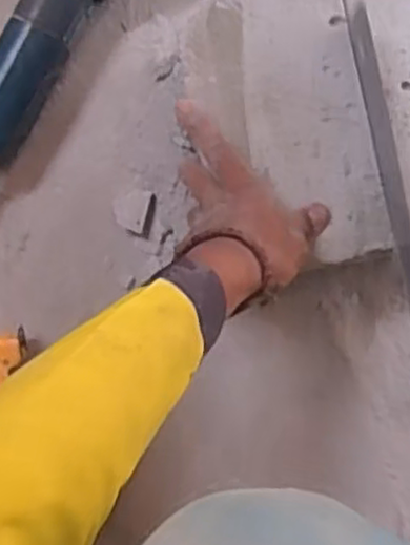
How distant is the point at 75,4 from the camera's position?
574 millimetres

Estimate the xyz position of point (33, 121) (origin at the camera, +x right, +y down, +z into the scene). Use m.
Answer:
(-0.146, -0.129, 0.612)

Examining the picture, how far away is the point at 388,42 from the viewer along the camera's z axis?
0.516 meters

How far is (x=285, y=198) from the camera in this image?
1.692 feet

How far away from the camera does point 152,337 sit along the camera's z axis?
1.120 ft

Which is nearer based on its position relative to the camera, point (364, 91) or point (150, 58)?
point (364, 91)

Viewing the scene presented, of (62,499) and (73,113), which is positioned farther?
(73,113)

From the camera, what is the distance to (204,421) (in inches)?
24.13

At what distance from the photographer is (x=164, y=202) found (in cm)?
61.4

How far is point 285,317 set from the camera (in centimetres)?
61.2

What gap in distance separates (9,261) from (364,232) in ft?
0.968

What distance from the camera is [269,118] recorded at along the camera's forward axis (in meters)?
0.519

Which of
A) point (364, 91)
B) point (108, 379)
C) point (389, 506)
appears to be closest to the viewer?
point (108, 379)

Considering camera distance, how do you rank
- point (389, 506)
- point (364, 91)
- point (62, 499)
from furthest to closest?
point (389, 506), point (364, 91), point (62, 499)

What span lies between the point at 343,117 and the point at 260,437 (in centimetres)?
26.7

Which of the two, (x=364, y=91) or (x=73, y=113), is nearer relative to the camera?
(x=364, y=91)

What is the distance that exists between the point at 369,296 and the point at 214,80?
8.67 inches

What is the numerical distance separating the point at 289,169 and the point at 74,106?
211 mm

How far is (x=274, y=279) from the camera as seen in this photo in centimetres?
44.1

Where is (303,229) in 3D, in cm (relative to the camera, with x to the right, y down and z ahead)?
(6.5, -2.9, 49.5)

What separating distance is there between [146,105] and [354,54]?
0.604 feet

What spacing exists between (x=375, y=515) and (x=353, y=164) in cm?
27.9

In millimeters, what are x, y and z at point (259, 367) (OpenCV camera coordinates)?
(43, 76, 616)
